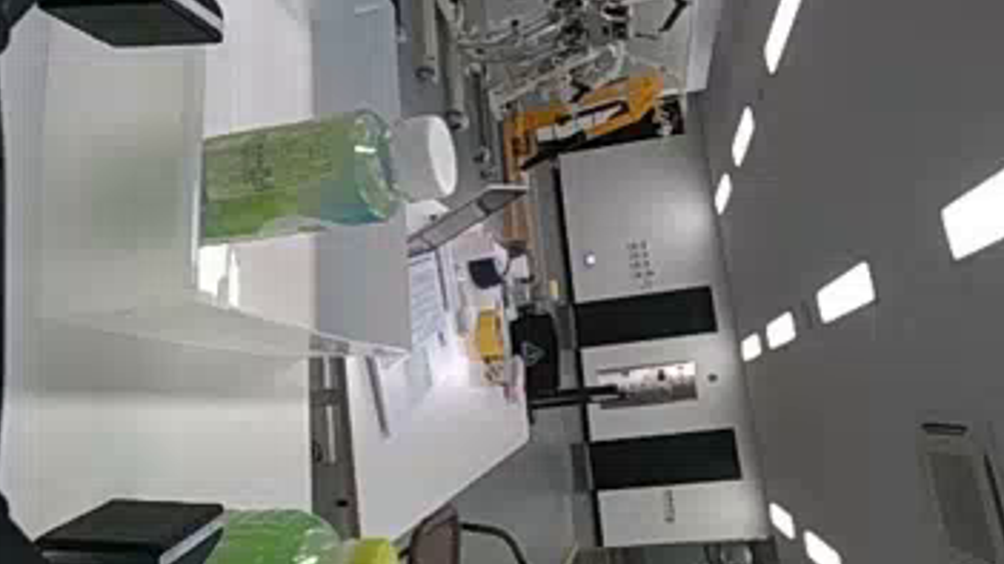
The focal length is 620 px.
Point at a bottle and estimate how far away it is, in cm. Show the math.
Pixel: (327, 173)
Endpoints: (318, 122), (332, 224)
Apparent size = √((332 - 318)² + (224 - 122)²) = 103 px
True size ≈ 4.9 cm
Distance = focal length × true size / apparent size = 620 × 4.9 / 103 = 29.5 cm
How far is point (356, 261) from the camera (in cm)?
54.1
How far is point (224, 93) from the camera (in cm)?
45.1
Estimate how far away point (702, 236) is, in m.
9.409
